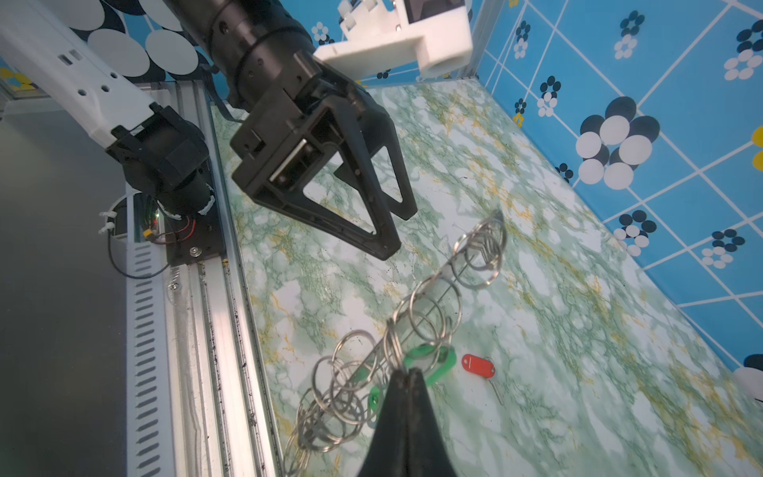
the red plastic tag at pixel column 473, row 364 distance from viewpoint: 38.9cm
